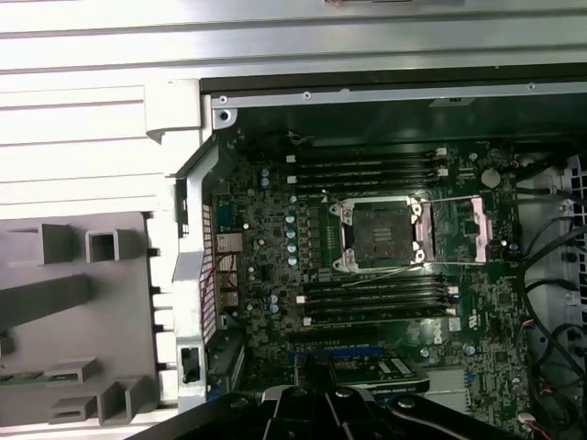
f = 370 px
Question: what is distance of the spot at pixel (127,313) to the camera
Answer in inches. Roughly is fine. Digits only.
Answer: 15

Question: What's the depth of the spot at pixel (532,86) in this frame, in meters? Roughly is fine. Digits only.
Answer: 0.22

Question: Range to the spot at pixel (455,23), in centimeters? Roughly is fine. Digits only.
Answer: 39

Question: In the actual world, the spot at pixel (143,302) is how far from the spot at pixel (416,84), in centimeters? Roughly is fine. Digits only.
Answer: 32

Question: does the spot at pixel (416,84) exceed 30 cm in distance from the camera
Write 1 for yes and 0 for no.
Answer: 0

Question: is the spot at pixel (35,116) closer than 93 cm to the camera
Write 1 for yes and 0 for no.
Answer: 1

